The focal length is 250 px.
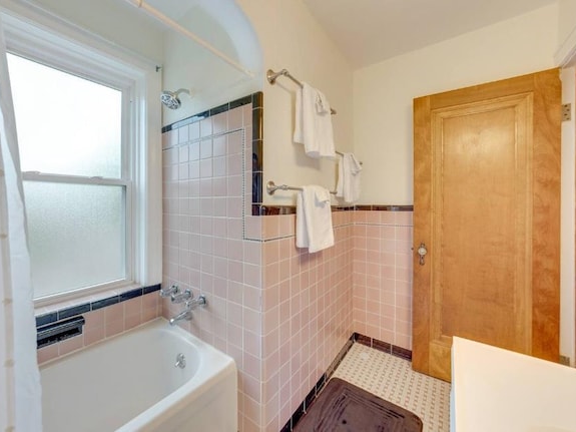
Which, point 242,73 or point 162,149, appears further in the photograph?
point 162,149

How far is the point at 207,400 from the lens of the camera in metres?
1.13

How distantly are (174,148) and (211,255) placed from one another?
0.76 m

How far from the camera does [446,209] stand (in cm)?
170

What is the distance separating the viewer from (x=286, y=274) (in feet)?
4.37

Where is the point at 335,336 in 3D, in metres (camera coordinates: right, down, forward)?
(0.35, 0.90, 1.87)

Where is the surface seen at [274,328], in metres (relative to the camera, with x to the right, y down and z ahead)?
(-0.07, 0.57, 1.25)

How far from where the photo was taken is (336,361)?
1.88 meters

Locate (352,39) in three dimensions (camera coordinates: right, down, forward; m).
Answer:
(0.45, -1.26, 1.79)

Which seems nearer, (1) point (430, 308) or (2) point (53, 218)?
(2) point (53, 218)

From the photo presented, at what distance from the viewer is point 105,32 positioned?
4.61 feet

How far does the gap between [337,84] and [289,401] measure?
6.99ft

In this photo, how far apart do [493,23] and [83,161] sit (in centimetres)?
269

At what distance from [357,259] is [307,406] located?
113 centimetres

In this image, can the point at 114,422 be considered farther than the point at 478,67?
No

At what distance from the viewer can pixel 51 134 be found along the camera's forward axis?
4.30 feet

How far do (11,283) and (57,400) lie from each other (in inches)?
39.4

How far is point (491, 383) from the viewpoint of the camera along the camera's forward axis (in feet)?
2.62

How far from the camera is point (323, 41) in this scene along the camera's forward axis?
1708 mm

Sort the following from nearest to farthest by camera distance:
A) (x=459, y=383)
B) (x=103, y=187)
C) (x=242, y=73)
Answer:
(x=459, y=383) → (x=242, y=73) → (x=103, y=187)

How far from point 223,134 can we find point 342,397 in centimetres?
175

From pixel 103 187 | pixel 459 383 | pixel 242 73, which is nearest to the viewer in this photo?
pixel 459 383

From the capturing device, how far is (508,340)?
5.12 feet
